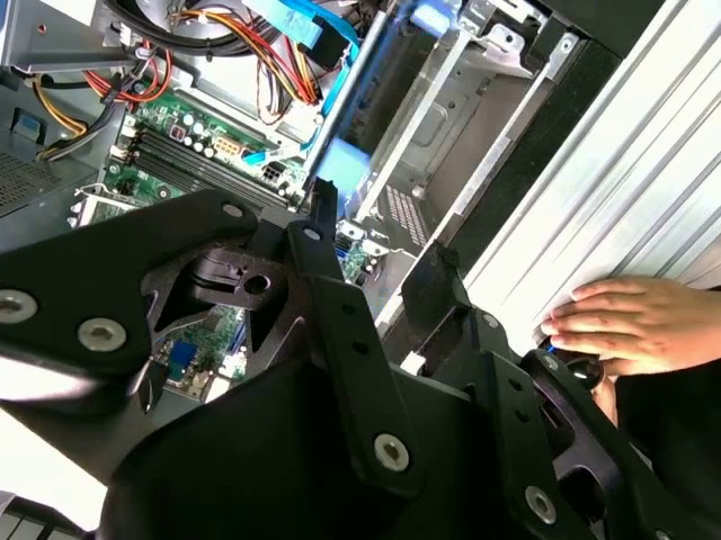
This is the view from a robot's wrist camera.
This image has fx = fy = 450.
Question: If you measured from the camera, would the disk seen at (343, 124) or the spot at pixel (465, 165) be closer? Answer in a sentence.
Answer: For the disk seen at (343, 124) versus the spot at pixel (465, 165), closer to the camera is the disk seen at (343, 124).

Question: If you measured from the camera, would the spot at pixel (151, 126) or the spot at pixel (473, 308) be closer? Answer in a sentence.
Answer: For the spot at pixel (151, 126) versus the spot at pixel (473, 308), closer to the camera is the spot at pixel (473, 308).

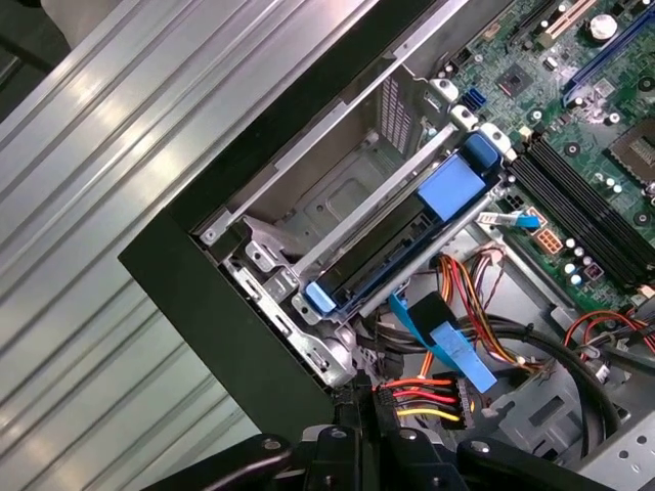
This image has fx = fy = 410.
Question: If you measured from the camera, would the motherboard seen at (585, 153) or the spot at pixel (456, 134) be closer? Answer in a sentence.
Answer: For the motherboard seen at (585, 153) versus the spot at pixel (456, 134), closer to the camera is the spot at pixel (456, 134).

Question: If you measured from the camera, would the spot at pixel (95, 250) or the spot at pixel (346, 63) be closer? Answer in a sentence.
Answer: For the spot at pixel (95, 250) versus the spot at pixel (346, 63), closer to the camera is the spot at pixel (346, 63).

